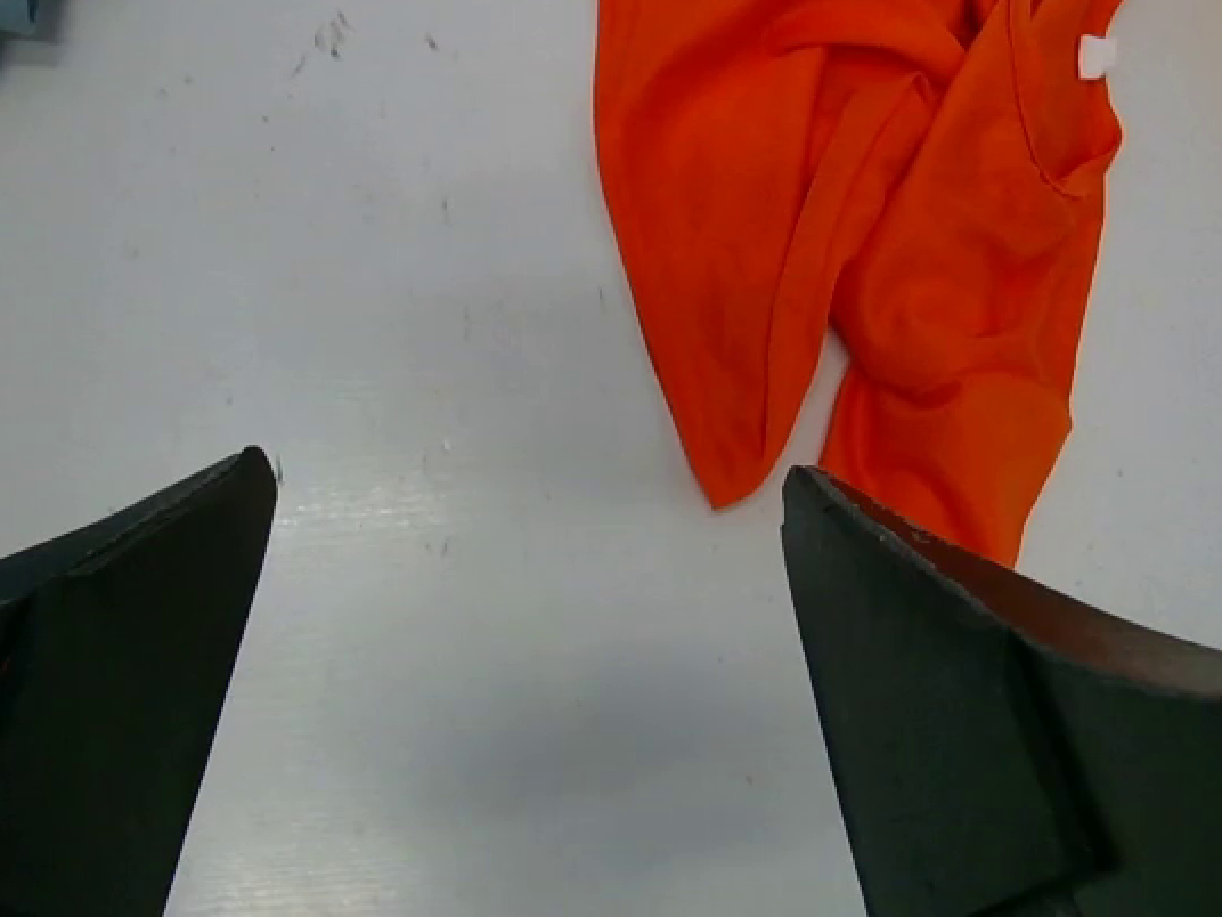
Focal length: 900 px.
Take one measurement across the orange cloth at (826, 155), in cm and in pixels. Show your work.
Physical size ≈ 27.0 cm
Endpoints: (596, 111), (1102, 209)
Size in the image = √((1102 - 596)² + (209 - 111)²) = 515 px
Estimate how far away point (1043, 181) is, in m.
0.419
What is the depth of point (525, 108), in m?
0.443
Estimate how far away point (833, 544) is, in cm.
12.3
